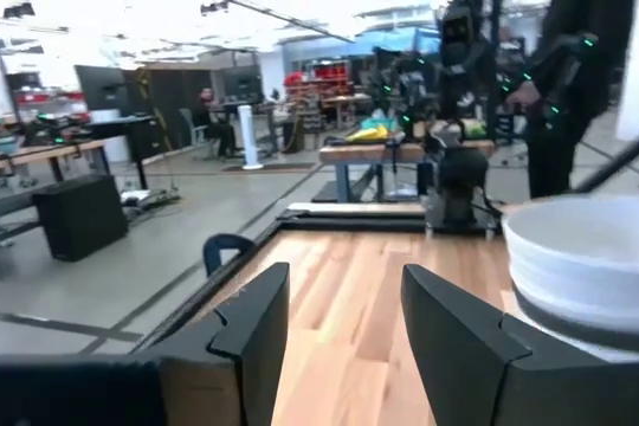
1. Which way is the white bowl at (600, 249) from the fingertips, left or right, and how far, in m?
0.218 m right
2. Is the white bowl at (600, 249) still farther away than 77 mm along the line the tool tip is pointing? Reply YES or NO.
YES
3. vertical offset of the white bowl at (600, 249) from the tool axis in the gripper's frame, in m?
0.074 m down
